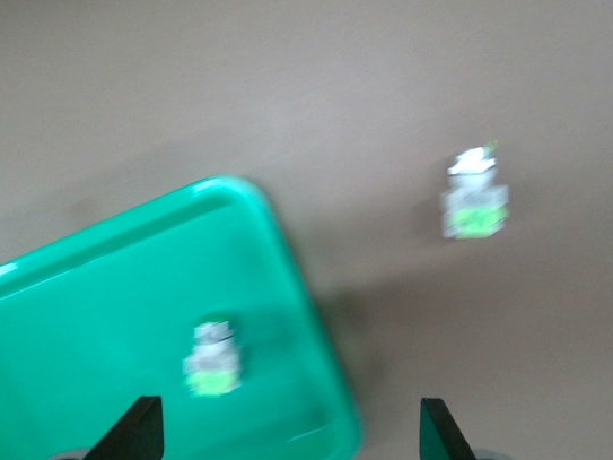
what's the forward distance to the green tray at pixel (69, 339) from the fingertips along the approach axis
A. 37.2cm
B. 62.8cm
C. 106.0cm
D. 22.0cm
D.
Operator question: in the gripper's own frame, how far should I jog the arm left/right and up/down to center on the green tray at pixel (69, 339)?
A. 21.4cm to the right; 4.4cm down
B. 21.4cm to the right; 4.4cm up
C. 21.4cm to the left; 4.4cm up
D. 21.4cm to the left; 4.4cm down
D.
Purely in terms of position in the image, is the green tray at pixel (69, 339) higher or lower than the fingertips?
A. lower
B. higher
B.
